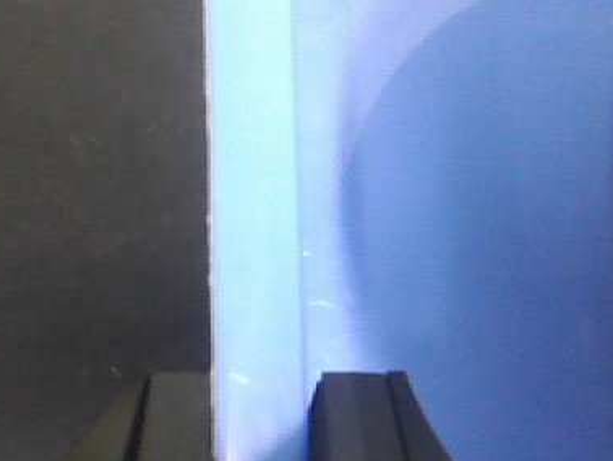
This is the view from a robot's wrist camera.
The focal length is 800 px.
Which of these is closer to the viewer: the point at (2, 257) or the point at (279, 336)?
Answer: point at (279, 336)
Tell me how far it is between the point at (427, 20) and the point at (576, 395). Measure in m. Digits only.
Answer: 0.114
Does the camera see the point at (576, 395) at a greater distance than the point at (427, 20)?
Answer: nope
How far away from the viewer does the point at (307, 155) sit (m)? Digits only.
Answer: 0.220
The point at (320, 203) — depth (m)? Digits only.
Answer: 0.217
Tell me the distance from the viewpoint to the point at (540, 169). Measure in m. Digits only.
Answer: 0.225
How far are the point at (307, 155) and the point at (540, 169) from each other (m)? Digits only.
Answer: 0.065
